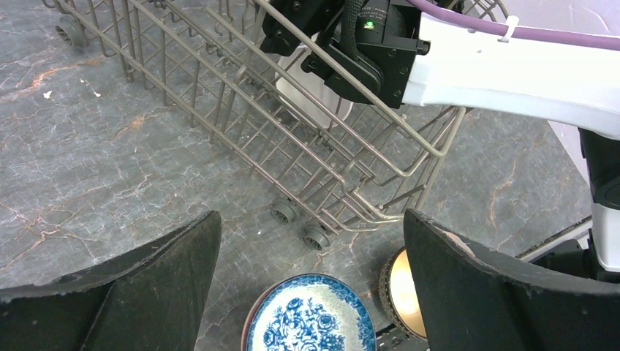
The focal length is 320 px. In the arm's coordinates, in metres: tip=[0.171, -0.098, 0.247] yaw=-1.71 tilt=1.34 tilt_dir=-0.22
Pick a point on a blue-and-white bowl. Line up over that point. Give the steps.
Blue-and-white bowl: pixel (311, 317)
Where the gripper would land: (239, 280)
Gap right in the picture ~ 0.067 m
Gap up in the picture ~ -0.040 m
Picture right, in the arm's axes = (cos(yaw), sin(yaw)) = (cos(-1.71), sin(-1.71)) = (-0.139, -0.990)
Picture up, in the arm's axes = (-sin(yaw), cos(yaw)) = (0.990, -0.139)
Move = gap right * picture right + gap up * picture up = 0.067 * (-0.139, -0.990) + (-0.040) * (0.990, -0.139) = (-0.049, -0.061) m
New position = tip + move = (0.171, -0.098) + (-0.049, -0.061) = (0.122, -0.159) m
Distance to move = sqrt((-0.049)**2 + (-0.061)**2) = 0.078 m
Lined up to begin with (within 0.02 m)? 0.078 >= 0.02, so no
